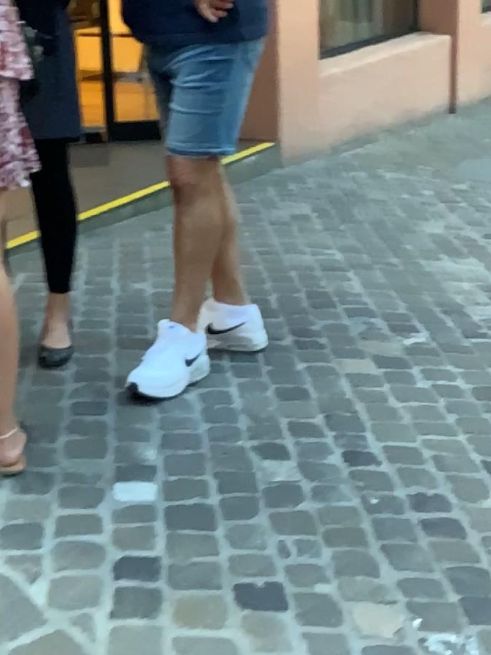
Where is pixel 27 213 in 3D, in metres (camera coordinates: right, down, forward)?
(-0.57, -0.30, 3.04)

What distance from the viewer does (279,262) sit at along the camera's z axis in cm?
412

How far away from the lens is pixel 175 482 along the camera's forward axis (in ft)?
8.16

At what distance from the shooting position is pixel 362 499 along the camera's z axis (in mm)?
2456

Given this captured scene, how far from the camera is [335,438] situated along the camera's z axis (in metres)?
2.74

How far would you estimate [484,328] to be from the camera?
141 inches

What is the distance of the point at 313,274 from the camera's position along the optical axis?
13.2 feet

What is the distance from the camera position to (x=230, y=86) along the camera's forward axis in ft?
9.41

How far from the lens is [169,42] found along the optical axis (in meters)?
2.79

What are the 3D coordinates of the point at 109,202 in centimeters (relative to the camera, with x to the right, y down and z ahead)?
(-56, -51, 479)

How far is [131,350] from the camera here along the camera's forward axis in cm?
323
